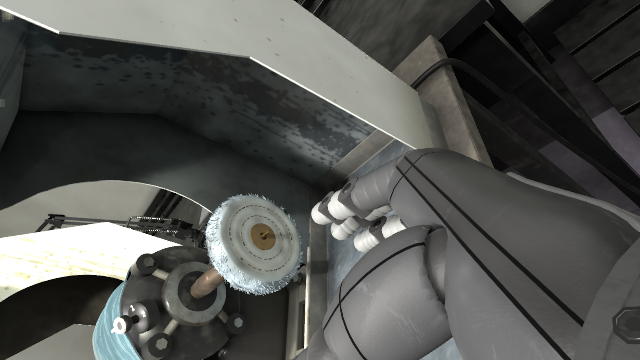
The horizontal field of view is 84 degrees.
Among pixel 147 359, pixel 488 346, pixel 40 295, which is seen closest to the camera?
pixel 488 346

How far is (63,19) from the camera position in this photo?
14.8 centimetres

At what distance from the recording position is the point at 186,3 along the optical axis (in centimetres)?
20.6

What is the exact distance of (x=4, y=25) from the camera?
190 millimetres

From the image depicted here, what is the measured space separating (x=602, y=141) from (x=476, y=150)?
486mm

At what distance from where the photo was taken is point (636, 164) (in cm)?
89.1

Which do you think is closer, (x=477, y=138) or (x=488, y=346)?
(x=488, y=346)

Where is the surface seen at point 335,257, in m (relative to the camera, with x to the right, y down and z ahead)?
(0.018, 0.092, 0.422)

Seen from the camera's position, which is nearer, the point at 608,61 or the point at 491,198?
the point at 491,198

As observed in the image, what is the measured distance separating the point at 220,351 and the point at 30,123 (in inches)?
10.89

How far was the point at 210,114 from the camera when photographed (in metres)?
0.394

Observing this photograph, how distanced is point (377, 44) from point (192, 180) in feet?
1.317

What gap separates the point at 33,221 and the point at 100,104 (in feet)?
7.494

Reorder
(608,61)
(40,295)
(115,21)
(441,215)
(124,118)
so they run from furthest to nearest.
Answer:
1. (608,61)
2. (40,295)
3. (124,118)
4. (115,21)
5. (441,215)

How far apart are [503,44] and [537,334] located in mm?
535

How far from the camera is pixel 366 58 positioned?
335mm

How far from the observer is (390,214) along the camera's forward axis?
372 mm

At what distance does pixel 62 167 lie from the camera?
0.995ft

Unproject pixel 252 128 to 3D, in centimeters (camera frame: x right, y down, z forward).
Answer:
(-7.8, -5.9, 40.9)

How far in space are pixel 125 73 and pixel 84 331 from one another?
259.7 cm

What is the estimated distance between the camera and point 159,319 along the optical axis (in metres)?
0.326

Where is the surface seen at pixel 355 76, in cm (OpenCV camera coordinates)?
(3.0, -8.6, 29.8)
